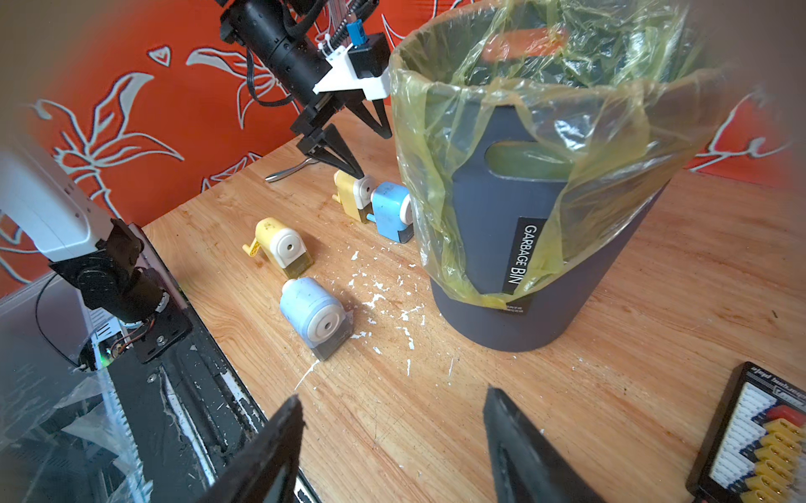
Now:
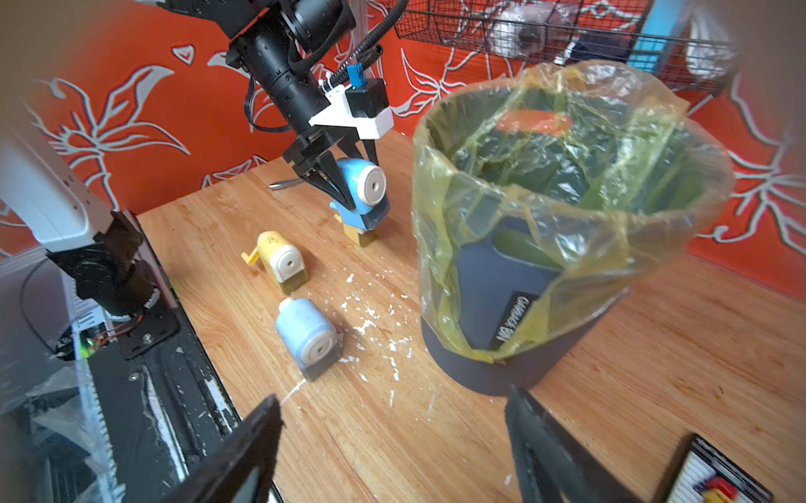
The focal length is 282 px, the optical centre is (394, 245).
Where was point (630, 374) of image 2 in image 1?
[666, 311]
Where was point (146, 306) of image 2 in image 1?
[157, 310]
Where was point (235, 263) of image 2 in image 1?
[239, 257]
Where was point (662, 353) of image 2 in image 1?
[701, 285]
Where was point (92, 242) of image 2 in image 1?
[94, 249]
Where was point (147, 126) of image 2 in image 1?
[137, 136]
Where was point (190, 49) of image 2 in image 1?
[166, 50]
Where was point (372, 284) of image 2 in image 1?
[378, 258]
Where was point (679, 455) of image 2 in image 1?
[732, 388]
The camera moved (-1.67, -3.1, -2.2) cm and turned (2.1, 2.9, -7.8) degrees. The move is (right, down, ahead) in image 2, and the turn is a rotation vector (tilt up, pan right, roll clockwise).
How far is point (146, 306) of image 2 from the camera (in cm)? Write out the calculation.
Same point in image 1: (157, 310)
Lens distortion: small
Corrected for the turn = (157, 310) rotated by (-2.1, -2.9, 7.8) degrees = (122, 289)
Disparity in x = 122 - 146 = -24 px
Pixels from centre = 122 - 394 = -272 px
Depth = (focal length × move right - pixels from centre × move ahead) / disparity = (282 × (-1.67) - (-272) × (-2.2)) / (-24) = (-470.94 - 598.4) / (-24) = -1069.34 / (-24) = 44.6 cm
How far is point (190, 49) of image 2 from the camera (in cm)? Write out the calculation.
Same point in image 1: (166, 50)
Lens distortion: small, but non-square pixels can throw off triangulation
Depth by eye ≈ 60.3 cm
